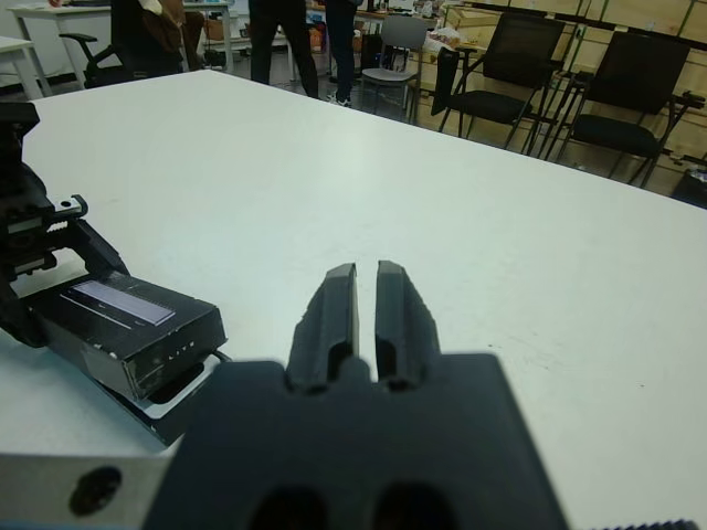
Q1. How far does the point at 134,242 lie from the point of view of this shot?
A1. 29cm

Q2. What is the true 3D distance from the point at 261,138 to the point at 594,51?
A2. 236cm

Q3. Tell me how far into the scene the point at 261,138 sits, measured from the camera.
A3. 49cm

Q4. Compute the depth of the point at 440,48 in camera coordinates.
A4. 196cm

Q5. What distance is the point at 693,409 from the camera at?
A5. 21cm

